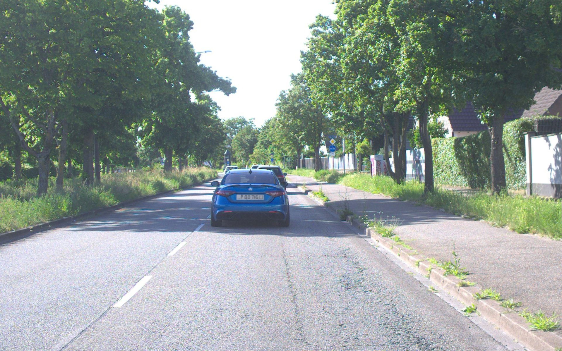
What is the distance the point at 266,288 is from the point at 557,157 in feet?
65.6

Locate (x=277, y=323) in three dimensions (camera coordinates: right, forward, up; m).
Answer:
(-0.02, 9.97, -1.50)

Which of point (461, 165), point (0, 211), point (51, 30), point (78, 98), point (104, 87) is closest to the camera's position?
point (0, 211)

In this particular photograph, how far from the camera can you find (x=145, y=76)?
32.4 meters

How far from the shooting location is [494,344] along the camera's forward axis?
8953mm

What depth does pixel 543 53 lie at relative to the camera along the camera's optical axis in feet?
77.2

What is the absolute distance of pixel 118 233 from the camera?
23.6m

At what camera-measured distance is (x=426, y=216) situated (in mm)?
26606

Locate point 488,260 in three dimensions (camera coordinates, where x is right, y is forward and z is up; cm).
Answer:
(302, 1453, -127)

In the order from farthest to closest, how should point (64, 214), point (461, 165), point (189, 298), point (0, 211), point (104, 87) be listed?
point (461, 165) → point (104, 87) → point (64, 214) → point (0, 211) → point (189, 298)

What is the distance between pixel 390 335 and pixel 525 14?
682 inches

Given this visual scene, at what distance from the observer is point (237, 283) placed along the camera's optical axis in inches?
528

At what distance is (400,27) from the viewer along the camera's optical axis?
25.8 m

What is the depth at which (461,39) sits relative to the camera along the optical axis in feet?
84.5

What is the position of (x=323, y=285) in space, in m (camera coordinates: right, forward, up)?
(0.58, 13.25, -1.48)

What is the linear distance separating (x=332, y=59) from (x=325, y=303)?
30666mm

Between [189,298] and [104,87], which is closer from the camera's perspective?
[189,298]

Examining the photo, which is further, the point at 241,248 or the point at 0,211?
the point at 0,211

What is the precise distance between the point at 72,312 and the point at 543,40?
54.0ft

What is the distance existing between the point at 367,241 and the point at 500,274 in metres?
7.97

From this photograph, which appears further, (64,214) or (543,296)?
(64,214)

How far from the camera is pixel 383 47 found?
26.9m

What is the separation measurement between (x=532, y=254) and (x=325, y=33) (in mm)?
29254
